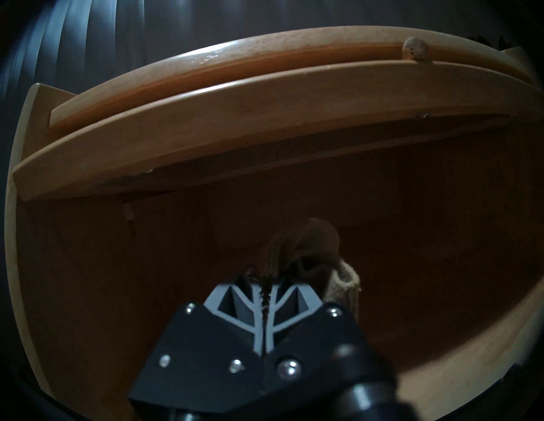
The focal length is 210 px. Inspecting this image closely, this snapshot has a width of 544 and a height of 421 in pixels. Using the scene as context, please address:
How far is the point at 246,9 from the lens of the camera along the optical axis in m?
0.81

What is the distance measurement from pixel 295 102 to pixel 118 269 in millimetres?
160

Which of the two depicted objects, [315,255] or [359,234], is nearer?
[315,255]

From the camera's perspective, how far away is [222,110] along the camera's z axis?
6.5cm

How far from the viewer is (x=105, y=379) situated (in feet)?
0.30

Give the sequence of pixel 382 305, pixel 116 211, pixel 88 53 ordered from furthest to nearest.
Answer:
1. pixel 88 53
2. pixel 382 305
3. pixel 116 211

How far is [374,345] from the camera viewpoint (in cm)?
13.8

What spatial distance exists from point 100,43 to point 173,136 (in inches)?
53.04

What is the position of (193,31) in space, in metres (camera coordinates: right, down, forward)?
(-0.347, -0.815, 0.812)

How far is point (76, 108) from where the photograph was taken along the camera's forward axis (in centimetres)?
9.0

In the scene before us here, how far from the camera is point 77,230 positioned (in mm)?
106

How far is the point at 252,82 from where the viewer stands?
62 millimetres

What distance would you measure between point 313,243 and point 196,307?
7.5cm

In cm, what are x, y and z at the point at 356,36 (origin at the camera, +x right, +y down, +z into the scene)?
(4.3, -8.5, 8.7)

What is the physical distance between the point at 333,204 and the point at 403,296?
0.730 ft

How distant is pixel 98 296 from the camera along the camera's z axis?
0.369 feet

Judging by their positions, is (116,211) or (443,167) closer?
(116,211)
